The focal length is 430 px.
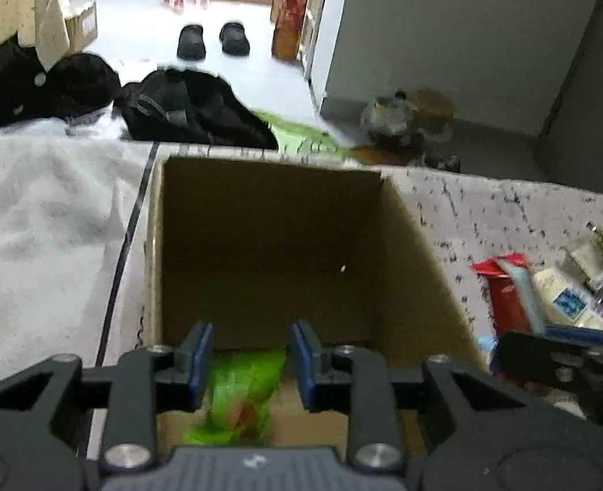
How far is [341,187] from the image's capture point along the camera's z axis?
0.936ft

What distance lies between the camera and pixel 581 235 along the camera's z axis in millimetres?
440

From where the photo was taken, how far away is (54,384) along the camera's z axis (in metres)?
0.075

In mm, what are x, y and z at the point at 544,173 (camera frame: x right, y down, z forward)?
(950, -264, 1454)

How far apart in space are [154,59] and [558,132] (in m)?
1.612

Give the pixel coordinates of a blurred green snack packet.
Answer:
(241, 392)

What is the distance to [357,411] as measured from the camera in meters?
0.077

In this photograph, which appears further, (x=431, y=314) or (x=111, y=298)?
(x=111, y=298)

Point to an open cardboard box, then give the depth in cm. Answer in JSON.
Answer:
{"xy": [408, 243], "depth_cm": 26.0}

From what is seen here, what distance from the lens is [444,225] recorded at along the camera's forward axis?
40.9 cm

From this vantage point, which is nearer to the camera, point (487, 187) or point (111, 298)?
point (111, 298)

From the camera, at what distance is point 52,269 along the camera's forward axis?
0.290 m

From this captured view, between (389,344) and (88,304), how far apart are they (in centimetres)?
21.2

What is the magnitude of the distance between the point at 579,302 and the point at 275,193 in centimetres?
29.1

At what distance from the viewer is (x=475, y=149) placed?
143.6 centimetres

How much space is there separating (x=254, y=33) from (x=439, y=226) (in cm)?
173.2

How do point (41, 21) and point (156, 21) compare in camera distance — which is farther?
point (156, 21)

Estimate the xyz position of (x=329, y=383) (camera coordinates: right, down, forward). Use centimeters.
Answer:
(0.7, 3.3, 10.0)

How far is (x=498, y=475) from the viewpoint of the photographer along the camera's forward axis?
0.177 ft
